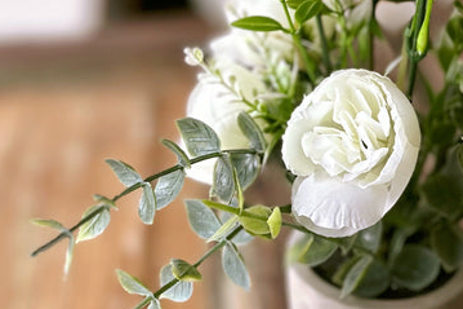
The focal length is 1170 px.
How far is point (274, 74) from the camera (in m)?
0.48
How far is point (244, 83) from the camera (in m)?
0.47
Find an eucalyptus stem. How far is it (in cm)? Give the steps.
Position in the image: (129, 191)
Edge pixels: (31, 251), (250, 148)
Apparent size = √((250 - 31)² + (251 - 148)²) = 242 px
Actual size ≈ 9.2 cm
Distance = focal length · actual size / apparent size = 1170 · 9.2 / 242 = 44.5 cm
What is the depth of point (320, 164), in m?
0.43
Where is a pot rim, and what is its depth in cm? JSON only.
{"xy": [394, 304], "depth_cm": 50.2}
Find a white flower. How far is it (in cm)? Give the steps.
Position in the image: (350, 151)
Edge pixels: (325, 235), (373, 71)
Apparent size = √((373 - 325)² + (235 - 71)²) = 171 px
Actual size ≈ 6.2 cm
Distance = focal length · actual size / apparent size = 1170 · 6.2 / 171 = 42.4 cm
